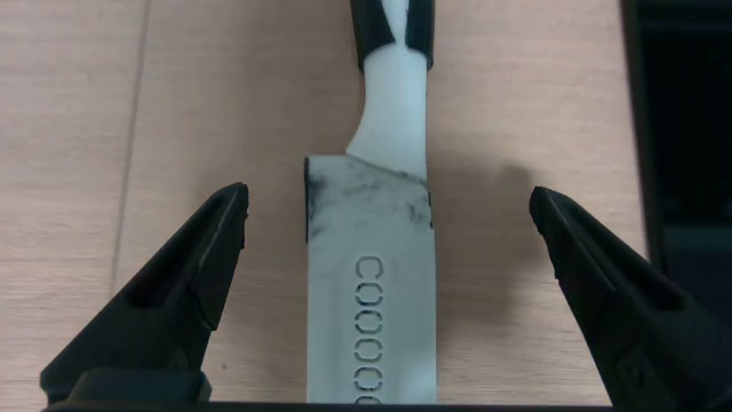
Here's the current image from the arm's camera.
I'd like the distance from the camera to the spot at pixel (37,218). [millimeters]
161 millimeters
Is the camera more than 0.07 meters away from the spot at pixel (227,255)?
yes
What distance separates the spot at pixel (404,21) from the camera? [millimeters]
148 millimeters
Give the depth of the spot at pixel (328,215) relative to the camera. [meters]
0.128 meters
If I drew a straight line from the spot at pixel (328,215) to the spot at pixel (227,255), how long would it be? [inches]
1.4 inches
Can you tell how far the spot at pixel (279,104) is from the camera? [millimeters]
174 millimeters
